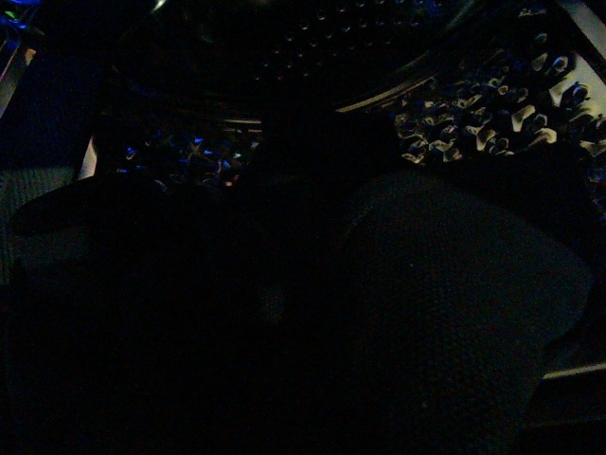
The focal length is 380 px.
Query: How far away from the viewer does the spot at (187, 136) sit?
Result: 16.3 inches
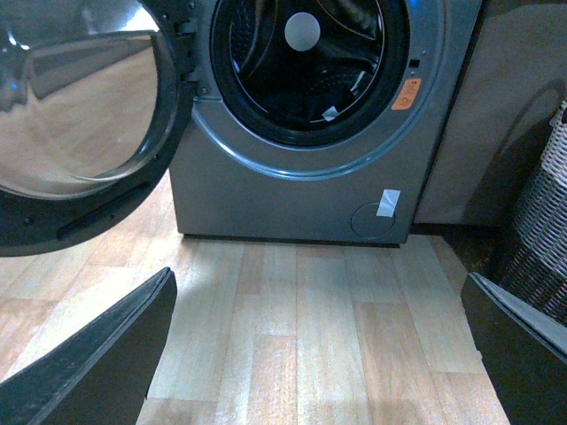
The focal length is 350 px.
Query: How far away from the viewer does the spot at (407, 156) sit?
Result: 32.4 inches
